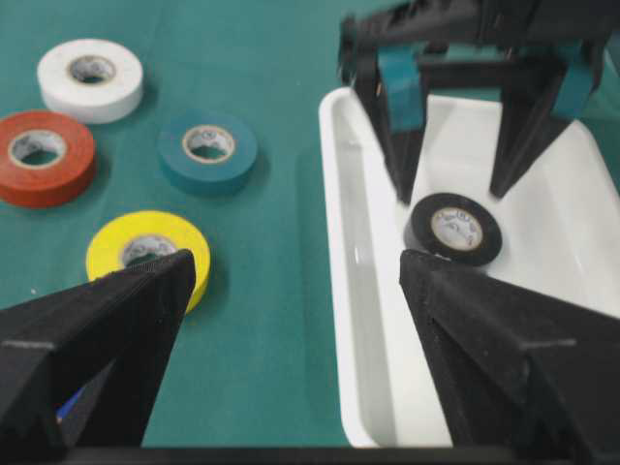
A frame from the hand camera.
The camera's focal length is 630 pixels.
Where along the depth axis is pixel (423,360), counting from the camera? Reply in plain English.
From the lens, pixel (423,360) is about 39.9 cm away.
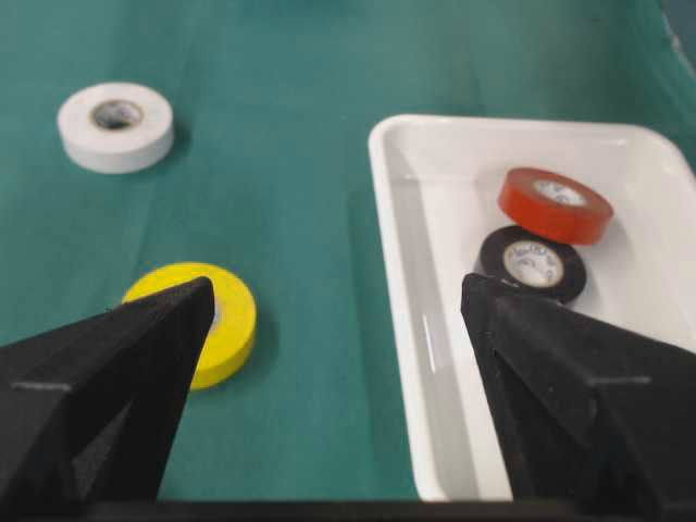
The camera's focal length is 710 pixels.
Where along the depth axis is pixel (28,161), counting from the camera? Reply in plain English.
From the lens, pixel (28,161) is about 47.1 cm away.
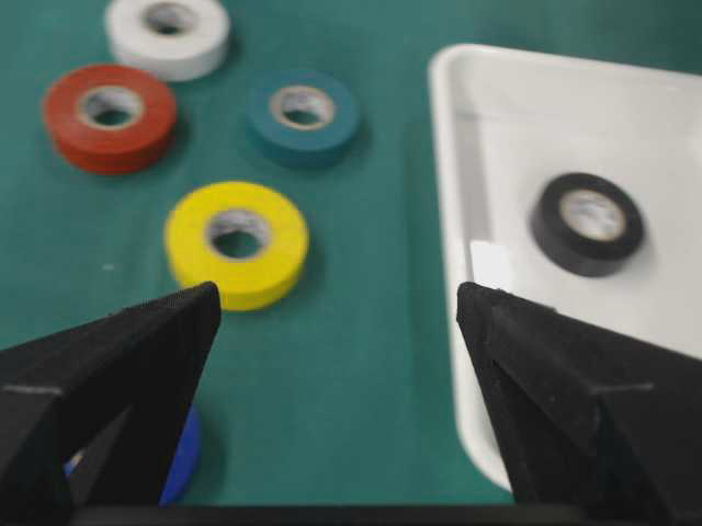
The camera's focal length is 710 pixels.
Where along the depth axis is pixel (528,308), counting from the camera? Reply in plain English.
From the lens, pixel (528,308) is about 12.6 cm away.
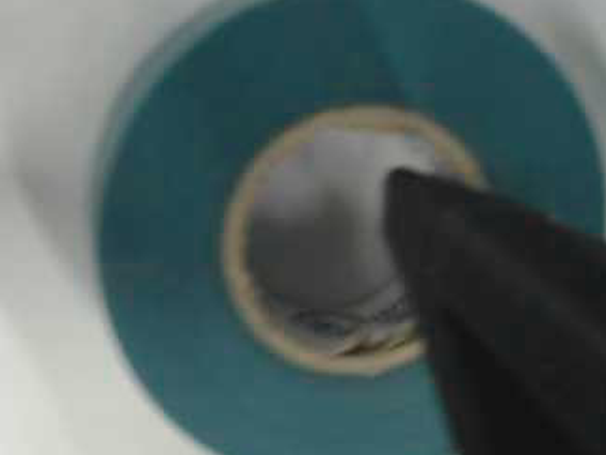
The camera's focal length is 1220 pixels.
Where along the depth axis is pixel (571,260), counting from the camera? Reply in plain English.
From the lens, pixel (571,260) is about 11.5 cm away.
